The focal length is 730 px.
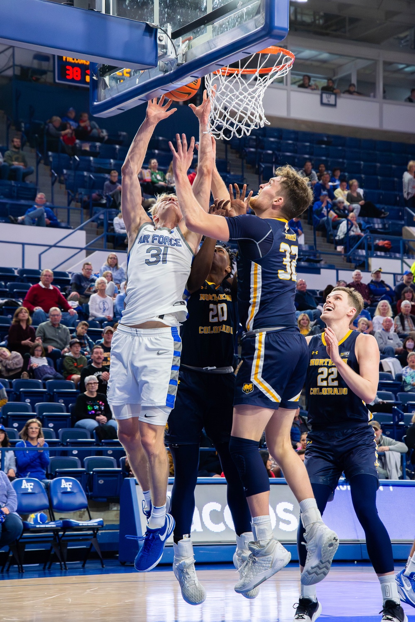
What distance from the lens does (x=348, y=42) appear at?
28562 millimetres

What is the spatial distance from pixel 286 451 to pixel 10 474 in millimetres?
5961

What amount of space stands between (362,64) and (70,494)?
2431 cm

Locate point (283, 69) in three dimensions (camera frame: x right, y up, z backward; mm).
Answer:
(746, 2374, -7164)

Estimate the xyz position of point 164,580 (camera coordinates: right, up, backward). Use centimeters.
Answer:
(-47, -295, -796)

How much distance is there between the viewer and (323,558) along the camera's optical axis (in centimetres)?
488

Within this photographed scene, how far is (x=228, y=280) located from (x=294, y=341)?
1118 mm

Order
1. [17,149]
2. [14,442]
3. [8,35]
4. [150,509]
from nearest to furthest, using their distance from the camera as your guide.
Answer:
[8,35] < [150,509] < [14,442] < [17,149]

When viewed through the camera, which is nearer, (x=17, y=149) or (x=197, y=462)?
(x=197, y=462)

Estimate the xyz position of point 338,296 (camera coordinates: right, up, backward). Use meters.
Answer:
(1.06, 0.12, -5.90)

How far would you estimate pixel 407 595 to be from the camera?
5465 millimetres

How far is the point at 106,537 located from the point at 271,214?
6.76 meters

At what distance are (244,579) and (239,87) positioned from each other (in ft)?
14.5

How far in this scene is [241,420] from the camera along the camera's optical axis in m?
5.07

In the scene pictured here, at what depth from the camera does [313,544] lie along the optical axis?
16.3ft

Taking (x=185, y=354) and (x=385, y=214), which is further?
(x=385, y=214)

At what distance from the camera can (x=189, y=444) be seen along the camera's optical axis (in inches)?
223

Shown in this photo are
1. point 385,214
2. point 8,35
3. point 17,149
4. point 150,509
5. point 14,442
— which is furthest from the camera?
point 385,214

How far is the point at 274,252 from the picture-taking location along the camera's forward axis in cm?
522

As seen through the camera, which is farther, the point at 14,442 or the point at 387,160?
the point at 387,160

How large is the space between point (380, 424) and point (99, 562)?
5.77 m

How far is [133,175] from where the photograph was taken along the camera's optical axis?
18.4 feet

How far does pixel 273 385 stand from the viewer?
505 cm
